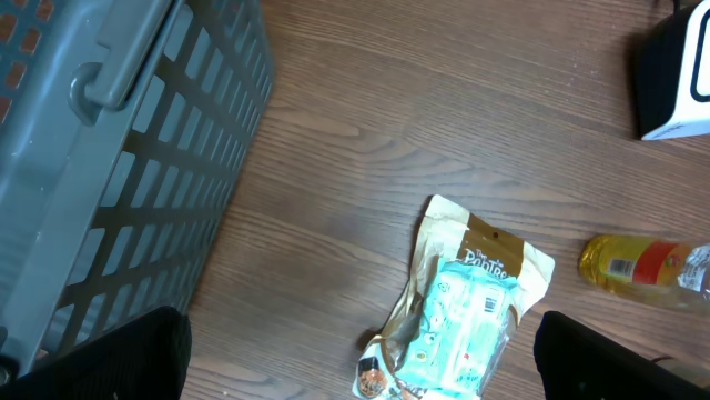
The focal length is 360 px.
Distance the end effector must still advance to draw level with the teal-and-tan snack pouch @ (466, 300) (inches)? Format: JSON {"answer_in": 7.5}
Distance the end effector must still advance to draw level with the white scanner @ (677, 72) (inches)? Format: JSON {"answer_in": 11.4}
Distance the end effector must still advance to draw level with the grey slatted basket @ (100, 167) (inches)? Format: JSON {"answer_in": 2.4}
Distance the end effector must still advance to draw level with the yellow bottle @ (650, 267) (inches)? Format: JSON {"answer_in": 7.3}
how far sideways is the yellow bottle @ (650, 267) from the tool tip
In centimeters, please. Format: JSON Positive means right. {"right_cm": 25.7}
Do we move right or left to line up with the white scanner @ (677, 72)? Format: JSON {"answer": "right"}
